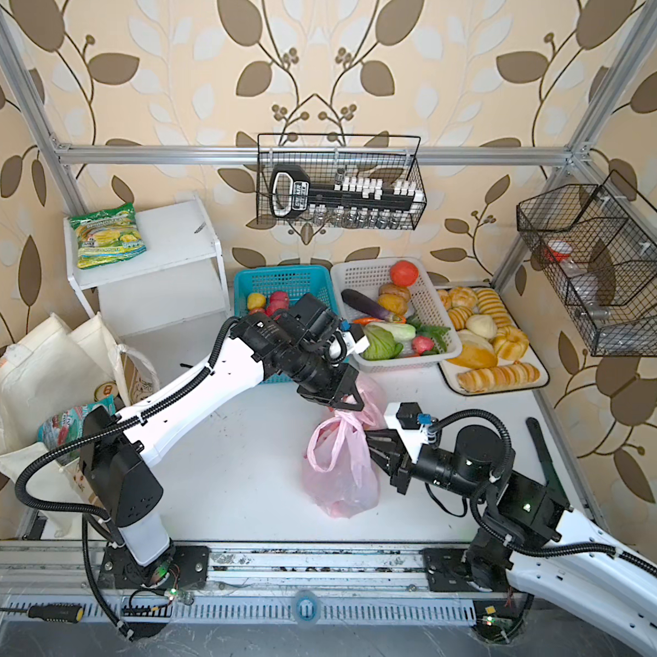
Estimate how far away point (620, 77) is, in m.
0.79
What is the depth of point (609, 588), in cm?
49.3
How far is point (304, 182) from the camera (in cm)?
83.0
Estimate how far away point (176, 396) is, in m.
0.47
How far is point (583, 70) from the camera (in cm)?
81.2
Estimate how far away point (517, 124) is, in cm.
89.7
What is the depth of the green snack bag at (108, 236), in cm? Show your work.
Edge pixels: (75, 243), (140, 228)
Physical size: about 12.9 cm
Size in pixels = sqrt((140 - 75)^2 + (243 - 228)^2) = 67 px
Focal length: about 400 px
Distance from the camera = focal length * physical size / size in pixels = 400 * 12.9 / 67 = 77.0 cm
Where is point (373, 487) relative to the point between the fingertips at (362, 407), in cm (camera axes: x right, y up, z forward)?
1.6, -13.5, -0.7
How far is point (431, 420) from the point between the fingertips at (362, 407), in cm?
14.4
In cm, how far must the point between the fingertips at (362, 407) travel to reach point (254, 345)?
27.1
